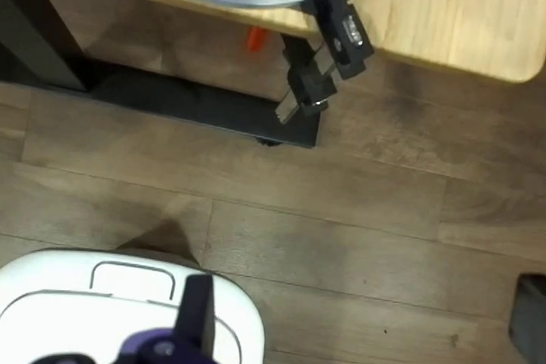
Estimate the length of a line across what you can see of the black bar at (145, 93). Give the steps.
Actual span ≈ 7.6 cm
Edges: (141, 111), (150, 73)
Span in pixels = sqrt((150 - 141)^2 + (111 - 73)^2) = 39 px
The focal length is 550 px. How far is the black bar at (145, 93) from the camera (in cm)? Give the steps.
Distance = focal length * actual span / span in pixels = 550 * 7.6 / 39 = 107.2 cm
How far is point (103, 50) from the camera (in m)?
1.140
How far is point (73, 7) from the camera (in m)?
1.128
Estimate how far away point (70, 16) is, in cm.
112.7
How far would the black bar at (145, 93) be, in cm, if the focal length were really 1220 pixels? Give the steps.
Distance = focal length * actual span / span in pixels = 1220 * 7.6 / 39 = 237.7 cm
